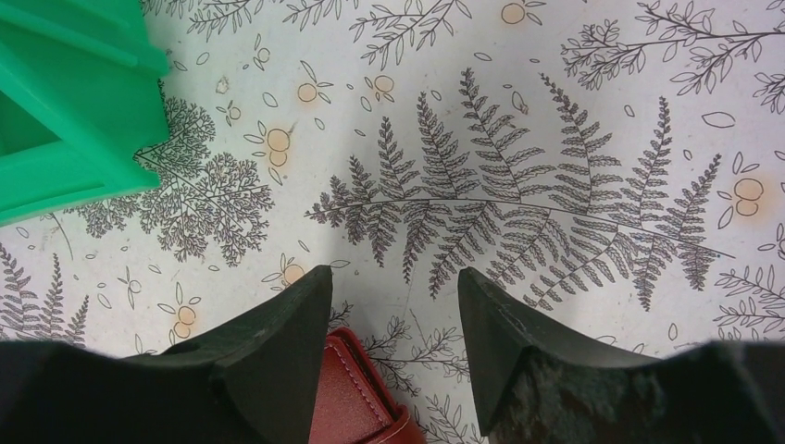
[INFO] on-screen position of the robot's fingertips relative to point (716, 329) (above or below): above
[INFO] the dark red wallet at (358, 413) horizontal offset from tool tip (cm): left 1.4
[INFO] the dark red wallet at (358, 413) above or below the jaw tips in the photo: below
